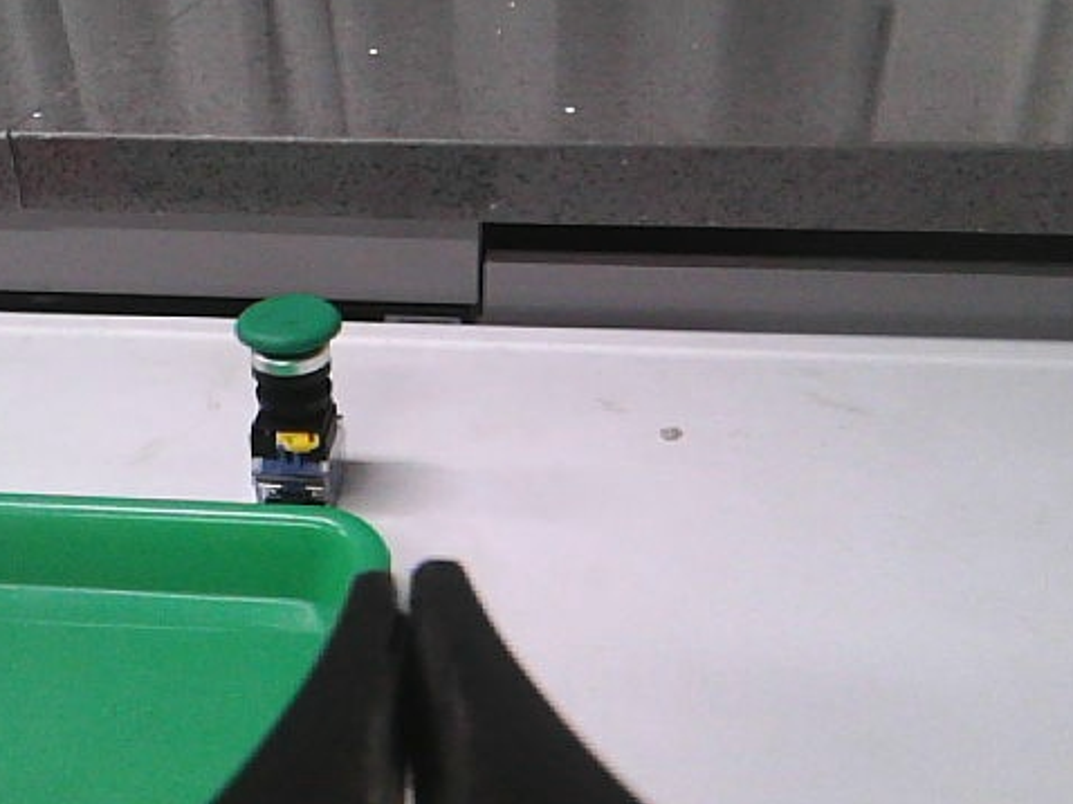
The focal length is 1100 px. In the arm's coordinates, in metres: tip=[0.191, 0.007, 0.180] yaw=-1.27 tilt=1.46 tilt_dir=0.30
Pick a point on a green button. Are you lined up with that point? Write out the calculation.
Green button: pixel (288, 398)
Where the gripper would land if it went straight down: below the picture
Gap right in the picture: about -0.047 m
Gap up in the picture: about 0.257 m
Picture right, in the arm's axes = (cos(yaw), sin(yaw)) = (cos(-1.27), sin(-1.27)) = (0.296, -0.955)
Picture up, in the arm's axes = (-sin(yaw), cos(yaw)) = (0.955, 0.296)
Move = gap right * picture right + gap up * picture up = -0.047 * (0.296, -0.955) + 0.257 * (0.955, 0.296) = (0.232, 0.121) m
Target = tip + move = (0.191, 0.007) + (0.232, 0.121) = (0.423, 0.128) m
Length of the move = sqrt(0.232^2 + 0.121^2) = 0.262 m
Lined up (within 0.02 m)? 0.262 >= 0.02, so no
